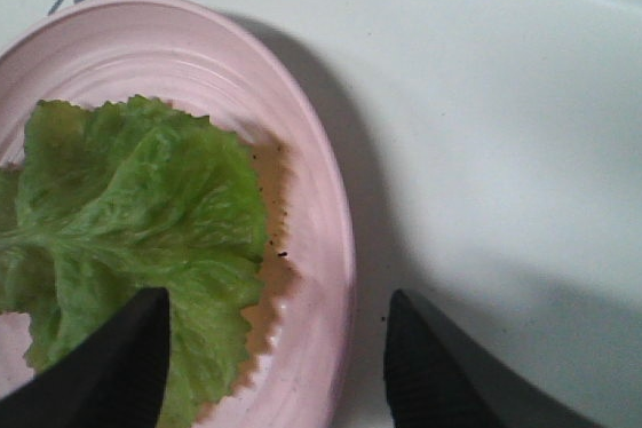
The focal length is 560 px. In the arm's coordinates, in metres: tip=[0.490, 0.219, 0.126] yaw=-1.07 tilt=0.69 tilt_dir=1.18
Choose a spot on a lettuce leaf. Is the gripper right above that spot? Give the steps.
Lettuce leaf: pixel (133, 195)
Spot straight below the gripper: (352, 315)
Offset right in the picture ~ -0.068 m
Offset up in the picture ~ 0.035 m
Picture right, in the arm's axes = (cos(yaw), sin(yaw)) = (cos(-1.07), sin(-1.07)) = (0.480, -0.877)
Picture up, in the arm's axes = (-sin(yaw), cos(yaw)) = (0.877, 0.480)
Move = offset right * picture right + offset up * picture up = -0.068 * (0.480, -0.877) + 0.035 * (0.877, 0.480) = (-0.002, 0.076) m
New position = tip + move = (0.490, 0.219) + (-0.002, 0.076) = (0.488, 0.295) m
Length of the move = sqrt((-0.002)**2 + 0.076**2) = 0.076 m
Lined up (within 0.02 m)? 0.076 >= 0.02, so no
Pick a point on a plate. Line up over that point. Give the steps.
Plate: pixel (117, 47)
Spot straight below the gripper: (352, 315)
Offset right in the picture ~ -0.095 m
Offset up in the picture ~ 0.097 m
Picture right, in the arm's axes = (cos(yaw), sin(yaw)) = (cos(-1.07), sin(-1.07)) = (0.480, -0.877)
Picture up, in the arm's axes = (-sin(yaw), cos(yaw)) = (0.877, 0.480)
Move = offset right * picture right + offset up * picture up = -0.095 * (0.480, -0.877) + 0.097 * (0.877, 0.480) = (0.039, 0.130) m
New position = tip + move = (0.490, 0.219) + (0.039, 0.130) = (0.529, 0.349) m
Length of the move = sqrt(0.039**2 + 0.130**2) = 0.136 m
Lined up already (within 0.02 m)? 0.136 >= 0.02, so no
